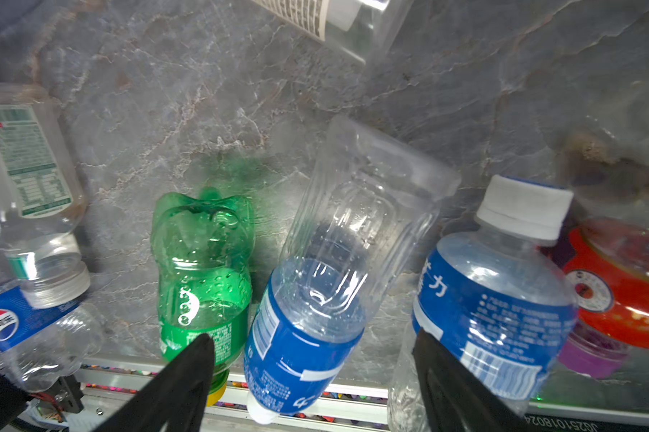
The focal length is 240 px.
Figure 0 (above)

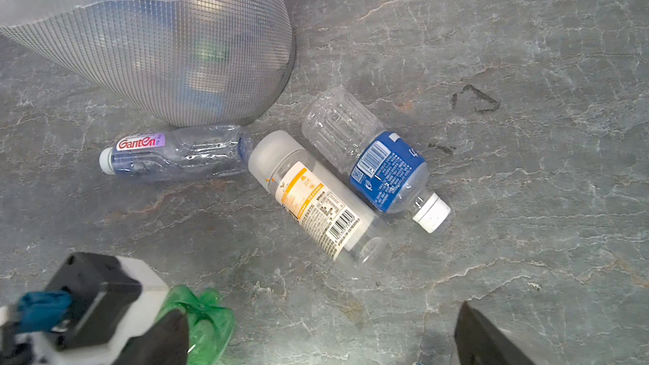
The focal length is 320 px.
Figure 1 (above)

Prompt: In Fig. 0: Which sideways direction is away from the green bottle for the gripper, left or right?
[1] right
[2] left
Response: [1]

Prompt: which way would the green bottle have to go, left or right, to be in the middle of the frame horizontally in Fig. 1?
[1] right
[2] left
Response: [1]

